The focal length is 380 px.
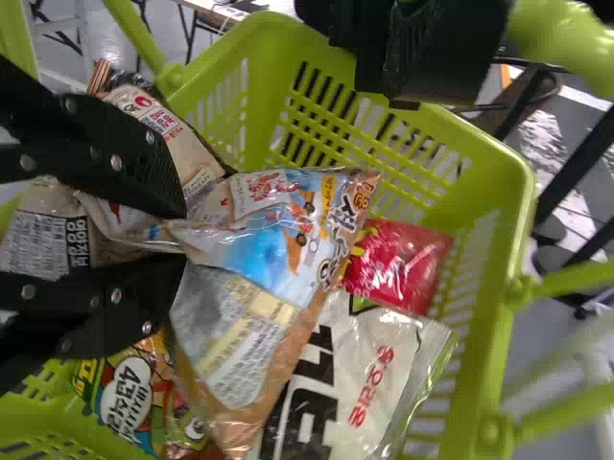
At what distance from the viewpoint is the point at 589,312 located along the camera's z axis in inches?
64.76

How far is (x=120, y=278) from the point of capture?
5.23 inches

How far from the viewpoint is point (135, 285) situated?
137mm
